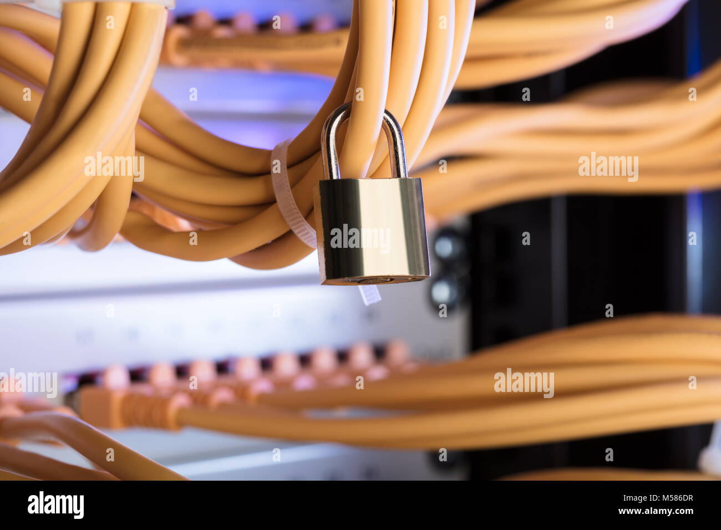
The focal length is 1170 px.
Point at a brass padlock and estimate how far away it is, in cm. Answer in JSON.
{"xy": [369, 217], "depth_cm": 20.4}
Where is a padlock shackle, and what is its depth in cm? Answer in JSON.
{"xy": [333, 148], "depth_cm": 21.2}
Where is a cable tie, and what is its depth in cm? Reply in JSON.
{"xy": [298, 216], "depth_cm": 23.3}
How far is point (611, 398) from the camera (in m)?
0.282
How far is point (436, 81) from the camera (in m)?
0.220
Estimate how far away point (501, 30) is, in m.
0.304
